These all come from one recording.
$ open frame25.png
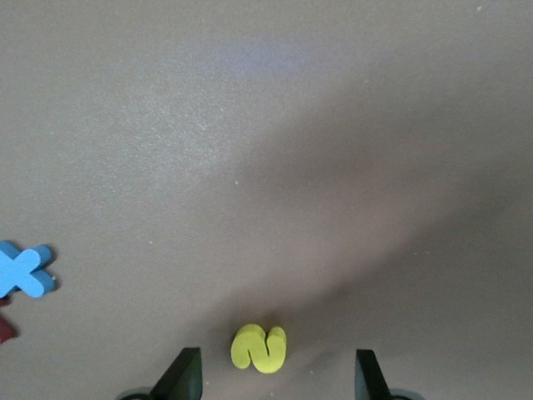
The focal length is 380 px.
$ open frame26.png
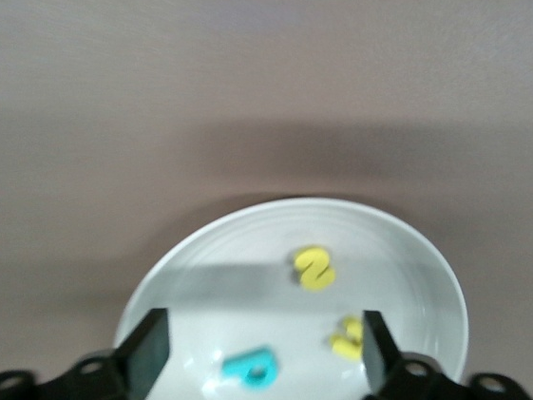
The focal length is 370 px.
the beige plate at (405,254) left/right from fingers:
Right by 0.076 m
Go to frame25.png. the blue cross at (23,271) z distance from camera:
0.161 m
